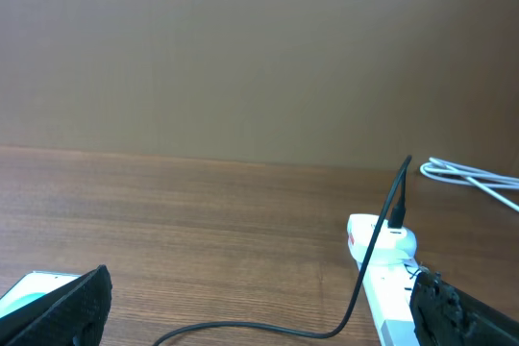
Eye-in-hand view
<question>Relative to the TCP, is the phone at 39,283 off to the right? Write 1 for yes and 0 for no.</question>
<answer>0</answer>
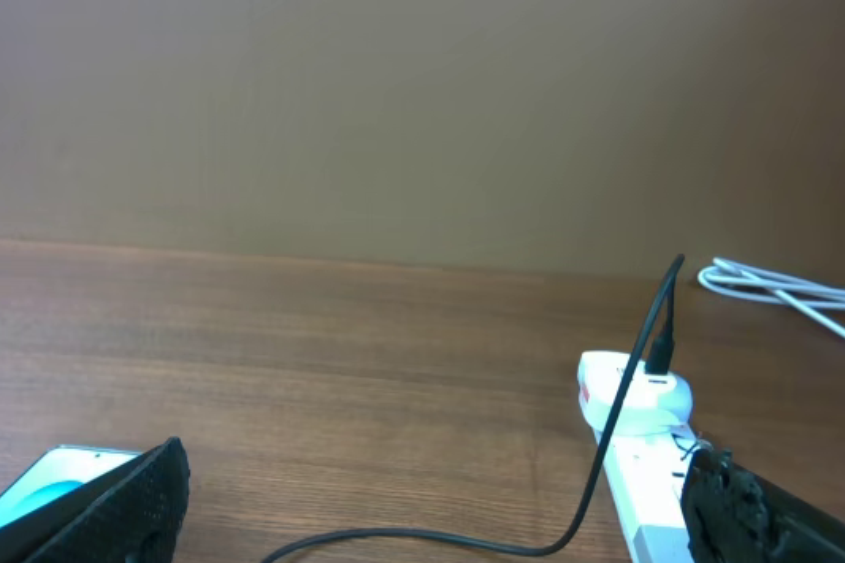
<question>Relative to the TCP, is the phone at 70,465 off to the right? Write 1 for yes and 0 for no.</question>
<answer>0</answer>
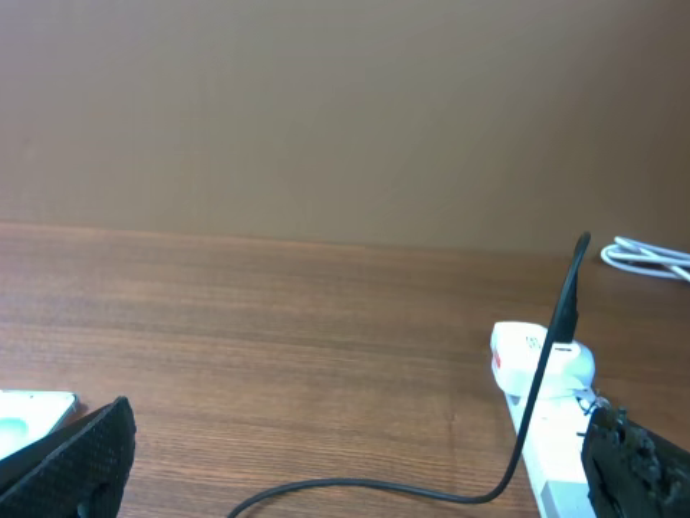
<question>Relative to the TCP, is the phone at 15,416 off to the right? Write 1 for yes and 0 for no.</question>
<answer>0</answer>
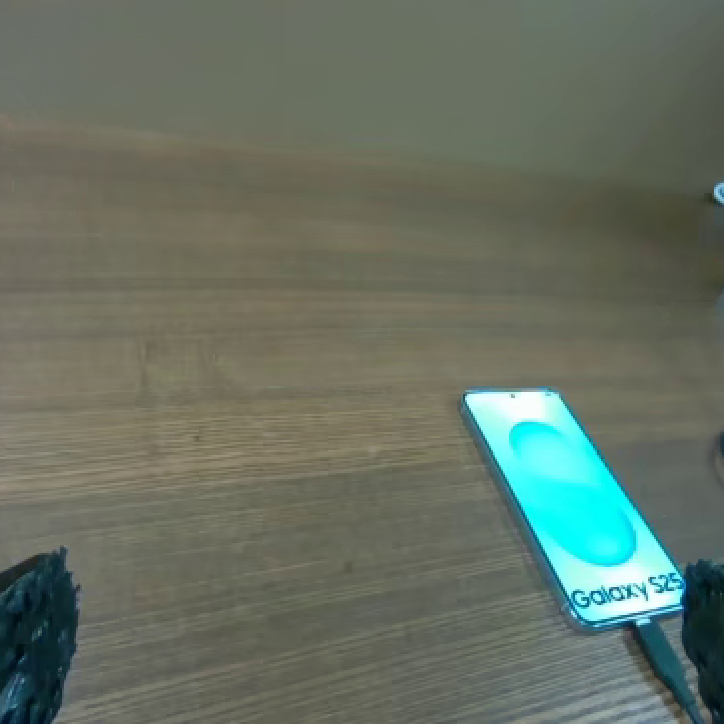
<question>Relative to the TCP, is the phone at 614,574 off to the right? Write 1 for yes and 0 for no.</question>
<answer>1</answer>
